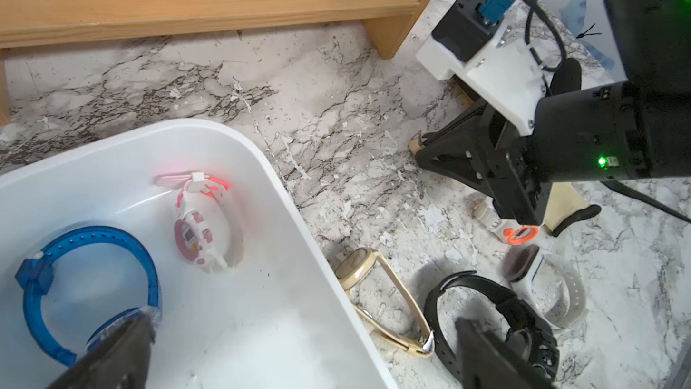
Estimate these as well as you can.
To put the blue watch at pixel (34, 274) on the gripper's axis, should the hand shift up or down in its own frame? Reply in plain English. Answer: In the gripper's own frame, the vertical direction toward the blue watch at pixel (34, 274) is down.
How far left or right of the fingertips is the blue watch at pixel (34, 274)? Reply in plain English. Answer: The lateral shift required before the jaws line up with the blue watch at pixel (34, 274) is 5.7 inches left.
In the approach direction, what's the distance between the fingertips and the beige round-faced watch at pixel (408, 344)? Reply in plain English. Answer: Looking down the gripper's axis, the fingertips are behind the beige round-faced watch at pixel (408, 344) by 3.2 inches.
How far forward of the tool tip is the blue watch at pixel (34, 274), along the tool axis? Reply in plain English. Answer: The fingertips would draw level with the blue watch at pixel (34, 274) after a forward move of 2.5 inches.
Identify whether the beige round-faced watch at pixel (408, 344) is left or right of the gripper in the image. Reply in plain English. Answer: To grasp the beige round-faced watch at pixel (408, 344), the jaws have to slide right.
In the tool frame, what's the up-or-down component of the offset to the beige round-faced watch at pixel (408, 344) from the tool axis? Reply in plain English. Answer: In the tool frame, the up-or-down offset from the tool line to the beige round-faced watch at pixel (408, 344) is 5.0 inches down.
